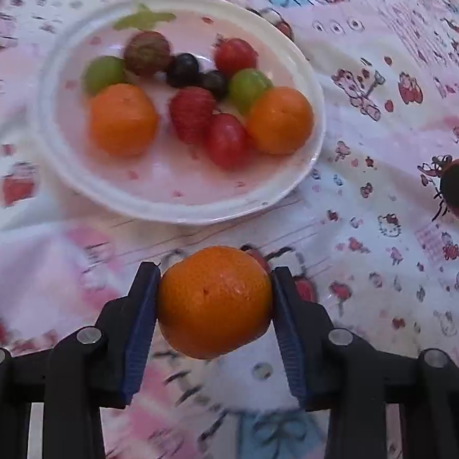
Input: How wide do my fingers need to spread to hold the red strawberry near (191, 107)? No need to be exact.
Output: ~3 cm
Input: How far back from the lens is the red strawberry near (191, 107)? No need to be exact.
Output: ~19 cm
